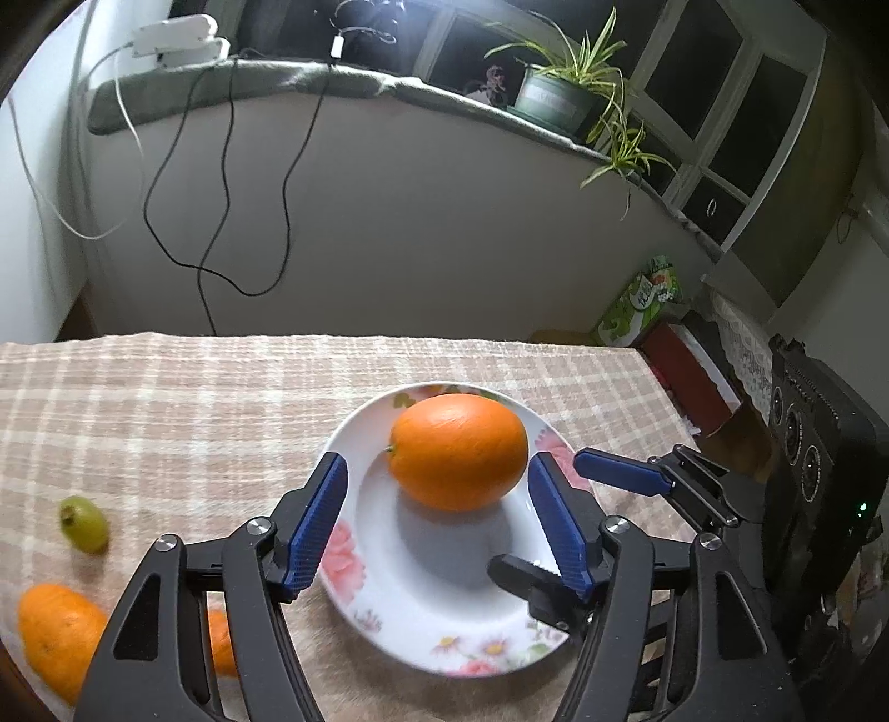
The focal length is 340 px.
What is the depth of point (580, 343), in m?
0.93
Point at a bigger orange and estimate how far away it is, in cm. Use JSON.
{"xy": [458, 452], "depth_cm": 15.9}
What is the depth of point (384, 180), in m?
0.43
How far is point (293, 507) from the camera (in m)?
0.08
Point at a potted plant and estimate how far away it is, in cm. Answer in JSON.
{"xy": [560, 91], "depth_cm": 41.0}
